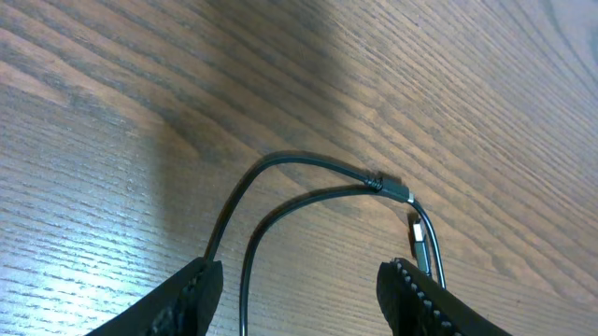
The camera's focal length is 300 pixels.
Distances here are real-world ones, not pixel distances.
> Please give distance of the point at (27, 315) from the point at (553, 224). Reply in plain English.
Around 38.4 cm.
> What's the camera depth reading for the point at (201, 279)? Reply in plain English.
Roughly 8.4 cm.
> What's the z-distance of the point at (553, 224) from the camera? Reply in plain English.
Estimated at 27.9 cm.
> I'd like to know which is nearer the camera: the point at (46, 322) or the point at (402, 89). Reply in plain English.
The point at (46, 322), by the look of it.
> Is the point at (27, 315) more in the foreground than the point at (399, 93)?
Yes
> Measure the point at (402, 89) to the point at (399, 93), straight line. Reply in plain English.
My estimate is 0.4 cm.
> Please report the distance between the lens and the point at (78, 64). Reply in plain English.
Maybe 13.7 cm.
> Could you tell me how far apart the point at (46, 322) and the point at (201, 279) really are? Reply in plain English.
About 10.7 cm apart.
